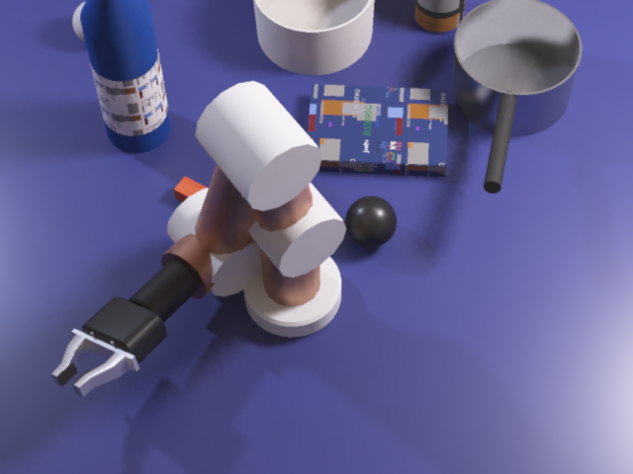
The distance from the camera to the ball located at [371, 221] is 1.79 m.
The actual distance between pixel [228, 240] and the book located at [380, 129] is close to 0.34 m.
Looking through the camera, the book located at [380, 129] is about 1.91 m away.
